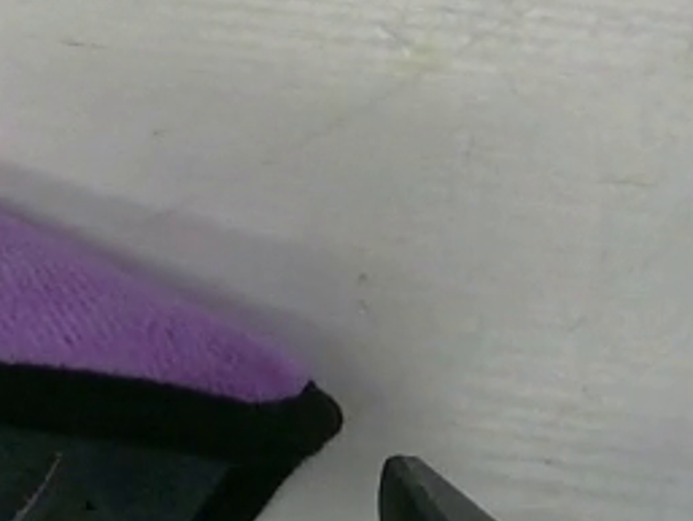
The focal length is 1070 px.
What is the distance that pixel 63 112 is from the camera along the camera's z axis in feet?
0.609

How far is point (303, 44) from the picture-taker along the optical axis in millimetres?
185

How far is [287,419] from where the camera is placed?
0.180 metres

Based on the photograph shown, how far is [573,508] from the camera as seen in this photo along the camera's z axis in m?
0.199

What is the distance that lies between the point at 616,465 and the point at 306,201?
7.5 centimetres

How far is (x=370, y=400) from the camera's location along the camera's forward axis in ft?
0.639

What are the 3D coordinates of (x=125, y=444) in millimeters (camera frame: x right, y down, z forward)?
(-39, 32, 181)

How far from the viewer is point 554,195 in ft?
0.622

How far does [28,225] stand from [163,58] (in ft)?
0.123

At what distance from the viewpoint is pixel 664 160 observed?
0.189 metres

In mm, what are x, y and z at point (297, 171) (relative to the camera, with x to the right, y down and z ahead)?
(-9, -15, 188)

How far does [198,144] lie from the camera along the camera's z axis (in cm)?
18.7

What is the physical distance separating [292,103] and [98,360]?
5.5cm

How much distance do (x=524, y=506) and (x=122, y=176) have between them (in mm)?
95

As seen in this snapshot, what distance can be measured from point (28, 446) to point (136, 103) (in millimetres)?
67

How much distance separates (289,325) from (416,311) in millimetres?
23

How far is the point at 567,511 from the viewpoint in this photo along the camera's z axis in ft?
0.652

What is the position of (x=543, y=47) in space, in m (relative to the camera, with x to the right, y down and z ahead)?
(0.032, -0.035, 0.186)
